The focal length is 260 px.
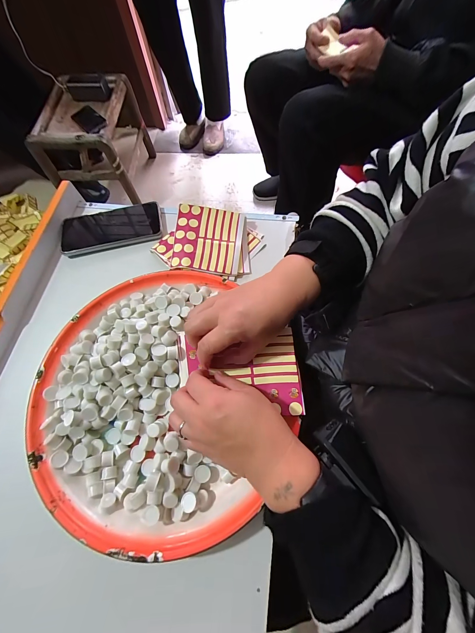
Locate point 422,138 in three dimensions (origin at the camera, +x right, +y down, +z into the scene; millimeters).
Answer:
(170, -164, 235)

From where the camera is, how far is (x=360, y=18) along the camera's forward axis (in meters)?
0.600

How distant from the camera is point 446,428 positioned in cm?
13.3

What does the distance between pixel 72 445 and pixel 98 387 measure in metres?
0.072

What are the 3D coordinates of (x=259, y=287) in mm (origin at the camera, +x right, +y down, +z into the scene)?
(24, -32, 276)

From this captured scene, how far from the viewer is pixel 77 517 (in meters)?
0.261

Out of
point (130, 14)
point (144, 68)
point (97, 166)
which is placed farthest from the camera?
point (97, 166)

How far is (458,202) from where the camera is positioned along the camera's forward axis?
0.452 ft

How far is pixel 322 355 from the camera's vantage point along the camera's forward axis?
295mm

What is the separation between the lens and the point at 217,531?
252 millimetres

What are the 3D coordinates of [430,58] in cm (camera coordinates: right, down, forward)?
(36.1, -48.3, 48.0)

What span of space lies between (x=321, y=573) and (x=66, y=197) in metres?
0.592

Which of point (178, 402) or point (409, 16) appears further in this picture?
point (409, 16)

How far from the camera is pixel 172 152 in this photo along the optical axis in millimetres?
1200

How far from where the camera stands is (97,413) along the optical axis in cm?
29.1

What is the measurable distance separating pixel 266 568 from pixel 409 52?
868mm

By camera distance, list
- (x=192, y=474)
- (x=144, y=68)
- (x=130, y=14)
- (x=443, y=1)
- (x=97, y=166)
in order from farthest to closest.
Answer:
(x=97, y=166) > (x=144, y=68) > (x=130, y=14) > (x=443, y=1) > (x=192, y=474)

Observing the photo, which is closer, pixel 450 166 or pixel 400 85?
pixel 450 166

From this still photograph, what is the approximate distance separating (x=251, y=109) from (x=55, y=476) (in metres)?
0.840

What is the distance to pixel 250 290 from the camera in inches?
10.78

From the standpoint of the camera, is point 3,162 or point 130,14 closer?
point 130,14

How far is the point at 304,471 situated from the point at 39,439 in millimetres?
292

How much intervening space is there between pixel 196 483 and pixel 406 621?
0.194 meters
